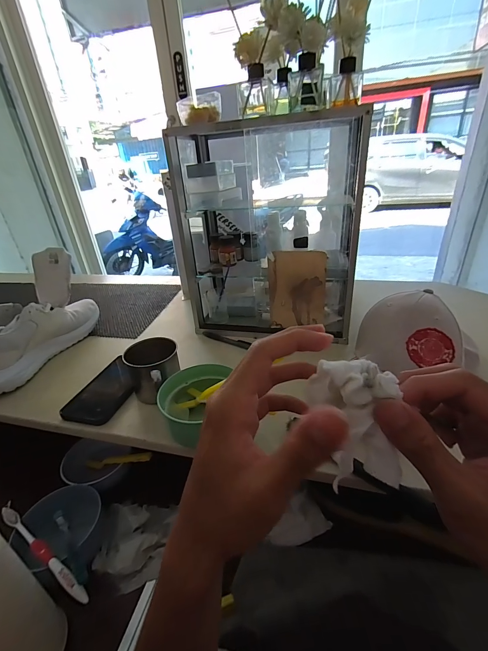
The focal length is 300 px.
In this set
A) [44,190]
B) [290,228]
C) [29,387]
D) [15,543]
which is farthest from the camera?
[44,190]

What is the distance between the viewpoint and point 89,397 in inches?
17.55

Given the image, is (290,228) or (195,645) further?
(290,228)

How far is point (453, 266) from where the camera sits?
1.81 meters

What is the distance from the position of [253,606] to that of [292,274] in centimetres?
45.4

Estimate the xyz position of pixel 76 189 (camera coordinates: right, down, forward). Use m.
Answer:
(-1.000, -0.812, 1.784)

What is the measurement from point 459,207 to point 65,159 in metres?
2.23

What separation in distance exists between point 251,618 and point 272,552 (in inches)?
3.02

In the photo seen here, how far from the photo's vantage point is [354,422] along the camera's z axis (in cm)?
17.1

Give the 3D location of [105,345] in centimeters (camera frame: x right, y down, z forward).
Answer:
(-28.3, 4.0, 61.0)

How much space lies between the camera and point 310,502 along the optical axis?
431 mm

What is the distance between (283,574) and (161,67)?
1856 millimetres

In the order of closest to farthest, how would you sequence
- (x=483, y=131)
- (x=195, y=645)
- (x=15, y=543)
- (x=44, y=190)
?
1. (x=195, y=645)
2. (x=15, y=543)
3. (x=483, y=131)
4. (x=44, y=190)

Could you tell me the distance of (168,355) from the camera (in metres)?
0.44

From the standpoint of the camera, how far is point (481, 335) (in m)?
0.52

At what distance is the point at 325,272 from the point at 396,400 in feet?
1.18

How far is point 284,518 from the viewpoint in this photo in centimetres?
42.2

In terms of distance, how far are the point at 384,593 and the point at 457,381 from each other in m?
0.29

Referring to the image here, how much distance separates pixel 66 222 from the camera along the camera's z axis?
5.961ft

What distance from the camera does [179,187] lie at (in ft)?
1.64

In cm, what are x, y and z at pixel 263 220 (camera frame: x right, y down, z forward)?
(4.1, -22.4, 63.8)

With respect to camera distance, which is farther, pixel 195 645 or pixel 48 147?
pixel 48 147

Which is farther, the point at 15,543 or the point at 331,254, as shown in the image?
the point at 331,254
